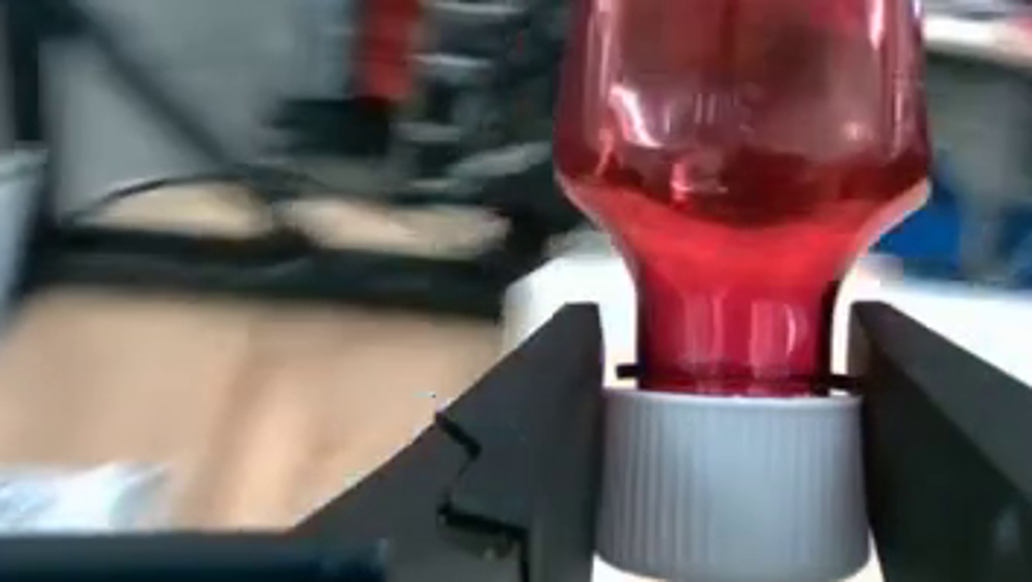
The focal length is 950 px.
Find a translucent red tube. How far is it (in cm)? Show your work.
Position in the image: (744, 118)
Edges: (580, 21), (916, 21)
Span in the image = 916 - 580 = 336 px
Actual span ~ 3.6 cm
Distance = focal length * actual span / span in the image = 950 * 3.6 / 336 = 10.2 cm
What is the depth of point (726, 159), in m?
0.10
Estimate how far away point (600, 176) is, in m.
0.10
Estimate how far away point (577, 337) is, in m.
0.09
